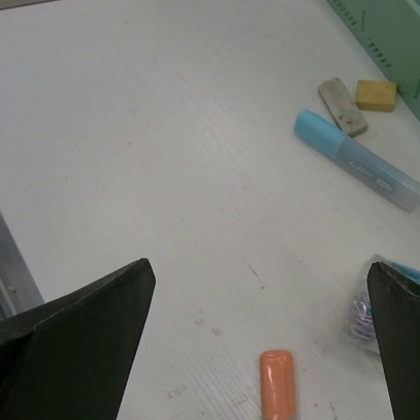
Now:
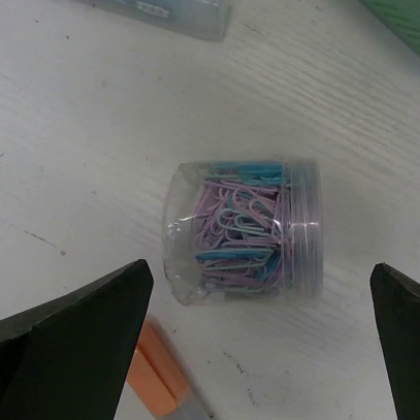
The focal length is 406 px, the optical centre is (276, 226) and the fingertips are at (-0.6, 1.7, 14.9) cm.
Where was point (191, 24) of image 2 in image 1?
[401, 197]
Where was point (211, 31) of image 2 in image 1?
[409, 205]
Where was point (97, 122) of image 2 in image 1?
[322, 225]
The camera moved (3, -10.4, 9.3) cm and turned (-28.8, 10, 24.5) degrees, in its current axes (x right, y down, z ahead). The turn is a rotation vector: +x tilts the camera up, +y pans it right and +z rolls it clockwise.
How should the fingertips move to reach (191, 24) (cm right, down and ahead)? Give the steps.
Same point in image 1: (401, 197)
Lens distortion: small
Without the rotation = (401, 197) rotated by (28.8, -10, -24.5) degrees = (269, -71)
Disparity in y = -71 - 24 = -95 px
Pixels from centre = -71 - 226 = -297 px
Depth = (focal length · move down - pixels from centre · move ahead) / disparity = (406 · (-10.4) - (-297) · 9.3) / (-95) = (-4222.4 - (-2762.1)) / (-95) = -1460.3 / (-95) = 15.4 cm
Right of the camera ≈ -3.3 cm
Down from the camera ≈ -7.8 cm
From the fingertips = (right, down, depth) - fingertips = (-3.3, -7.8, 15.4) - (-0.6, 1.7, 14.9) = (-2.7, -9.5, 0.5) cm
Between the fingers? no
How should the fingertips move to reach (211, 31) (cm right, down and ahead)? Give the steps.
Same point in image 1: (409, 205)
Lens distortion: small
Without the rotation = (409, 205) rotated by (28.8, -10, -24.5) degrees = (281, -64)
Disparity in y = -64 - 31 = -95 px
Pixels from centre = -64 - 226 = -290 px
Depth = (focal length · move down - pixels from centre · move ahead) / disparity = (406 · (-10.4) - (-290) · 9.3) / (-95) = (-4222.4 - (-2697)) / (-95) = -1525.4 / (-95) = 16.1 cm
Right of the camera = (x - centre x) · depth / focal length = (211 - 276) · 16.1 / 406 = -2.6 cm
Down from the camera = (y - centre y) · depth / focal length = (31 - 226) · 16.1 / 406 = -7.7 cm
From the fingertips = (right, down, depth) - fingertips = (-2.6, -7.7, 16.1) - (-0.6, 1.7, 14.9) = (-2.0, -9.4, 1.2) cm
Between the fingers? no
